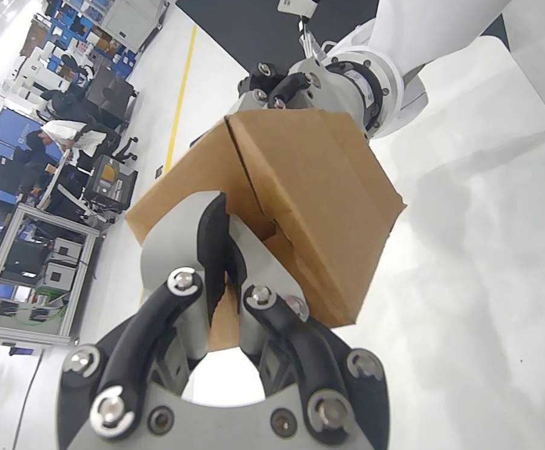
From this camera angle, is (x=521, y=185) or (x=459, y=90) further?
(x=459, y=90)

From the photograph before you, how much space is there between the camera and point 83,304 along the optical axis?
2675 mm

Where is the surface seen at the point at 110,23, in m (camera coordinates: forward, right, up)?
(4.460, -2.781, 3.516)

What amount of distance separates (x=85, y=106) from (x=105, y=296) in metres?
2.477

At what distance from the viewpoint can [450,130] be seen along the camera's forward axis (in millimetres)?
414

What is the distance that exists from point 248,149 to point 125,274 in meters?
2.554

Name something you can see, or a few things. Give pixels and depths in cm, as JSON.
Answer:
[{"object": "carton", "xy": [304, 188], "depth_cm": 11.3}]

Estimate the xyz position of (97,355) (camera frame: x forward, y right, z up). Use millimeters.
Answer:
(66, -43, -33)

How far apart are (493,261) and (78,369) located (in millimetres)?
395

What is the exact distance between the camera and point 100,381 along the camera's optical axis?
0.207ft

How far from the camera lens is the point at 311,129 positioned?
136 mm

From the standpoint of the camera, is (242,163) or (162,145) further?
(162,145)

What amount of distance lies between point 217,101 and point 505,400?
2.447m

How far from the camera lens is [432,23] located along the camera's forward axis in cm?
22.6

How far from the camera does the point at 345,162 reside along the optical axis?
14.5 centimetres

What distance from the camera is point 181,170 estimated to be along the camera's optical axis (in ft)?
0.396

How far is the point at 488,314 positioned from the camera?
32.8 cm

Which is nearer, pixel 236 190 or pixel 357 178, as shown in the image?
pixel 236 190
